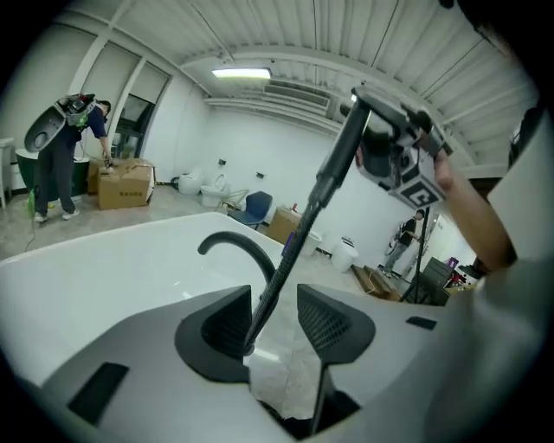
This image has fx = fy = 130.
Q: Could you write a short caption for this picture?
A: A fisheye view from a gripper in a bright white room, with people working in the background.
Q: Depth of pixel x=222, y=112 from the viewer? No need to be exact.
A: About 2.8 metres
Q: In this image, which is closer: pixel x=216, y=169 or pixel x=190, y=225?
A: Pixel x=190, y=225
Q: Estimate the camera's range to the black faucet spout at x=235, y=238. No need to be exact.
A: About 0.2 metres
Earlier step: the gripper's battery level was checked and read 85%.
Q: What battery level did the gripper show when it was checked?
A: 85%
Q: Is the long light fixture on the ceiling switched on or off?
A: The ceiling light is switched on.
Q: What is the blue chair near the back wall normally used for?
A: Sitting on
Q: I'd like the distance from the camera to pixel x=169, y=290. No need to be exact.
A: About 0.7 metres
